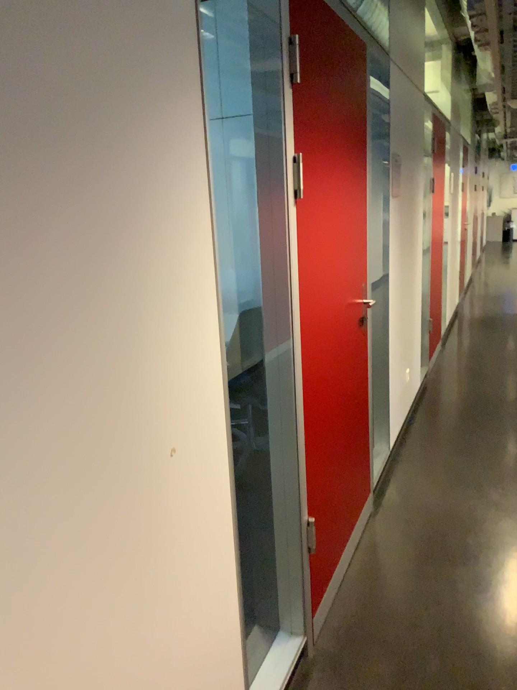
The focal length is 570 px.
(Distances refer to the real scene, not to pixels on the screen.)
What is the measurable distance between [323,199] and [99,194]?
3.95 feet

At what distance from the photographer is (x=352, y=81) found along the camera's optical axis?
7.28ft

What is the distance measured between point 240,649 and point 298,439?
62cm

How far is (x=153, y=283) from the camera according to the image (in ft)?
3.27

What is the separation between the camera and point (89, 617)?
0.87m

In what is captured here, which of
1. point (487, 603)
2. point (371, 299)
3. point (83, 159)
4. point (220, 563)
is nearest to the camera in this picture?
point (83, 159)

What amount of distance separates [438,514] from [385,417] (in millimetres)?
689

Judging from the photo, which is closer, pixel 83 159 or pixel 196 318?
pixel 83 159

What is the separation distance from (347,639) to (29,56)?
1.98 m

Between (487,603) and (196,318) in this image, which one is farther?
(487,603)

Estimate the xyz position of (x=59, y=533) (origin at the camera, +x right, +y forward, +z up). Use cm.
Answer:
(-28, 80, -27)

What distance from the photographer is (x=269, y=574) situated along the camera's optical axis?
6.97ft

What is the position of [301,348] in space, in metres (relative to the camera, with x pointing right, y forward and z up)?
(0.14, 1.78, -0.03)

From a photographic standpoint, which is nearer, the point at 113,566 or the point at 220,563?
the point at 113,566

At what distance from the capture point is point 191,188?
3.63 ft

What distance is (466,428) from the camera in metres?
3.68

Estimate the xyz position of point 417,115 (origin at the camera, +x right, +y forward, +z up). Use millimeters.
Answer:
(999, 3564, 1381)

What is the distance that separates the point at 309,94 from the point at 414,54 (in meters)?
2.31

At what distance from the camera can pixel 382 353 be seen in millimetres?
3174

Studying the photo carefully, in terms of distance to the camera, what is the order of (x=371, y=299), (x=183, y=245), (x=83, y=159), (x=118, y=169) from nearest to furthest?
(x=83, y=159)
(x=118, y=169)
(x=183, y=245)
(x=371, y=299)

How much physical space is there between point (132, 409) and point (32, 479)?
0.77 ft

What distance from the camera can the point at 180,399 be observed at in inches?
43.3

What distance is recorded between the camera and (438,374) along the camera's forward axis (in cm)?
482
